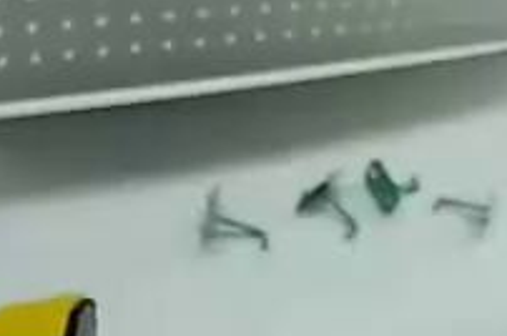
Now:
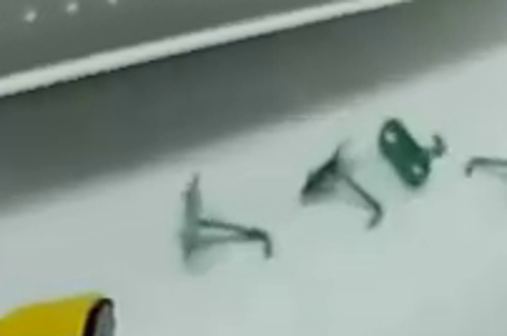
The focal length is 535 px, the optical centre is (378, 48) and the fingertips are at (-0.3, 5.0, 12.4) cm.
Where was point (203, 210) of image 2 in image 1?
[221, 209]
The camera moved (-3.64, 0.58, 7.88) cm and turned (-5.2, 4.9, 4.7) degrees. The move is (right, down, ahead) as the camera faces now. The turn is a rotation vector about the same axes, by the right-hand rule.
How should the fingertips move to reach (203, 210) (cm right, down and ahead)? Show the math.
Same point in image 1: (221, 209)
Lens distortion: too large to triangulate
Depth ≈ 24.7 cm
Right of the camera ≈ -8.7 cm
Down from the camera ≈ 8.0 cm
From the fingertips = (right, down, depth) - fingertips = (-8.7, 8.0, 24.7) - (-0.3, 5.0, 12.4) = (-8.4, 3.0, 12.3) cm
Between the fingers? no
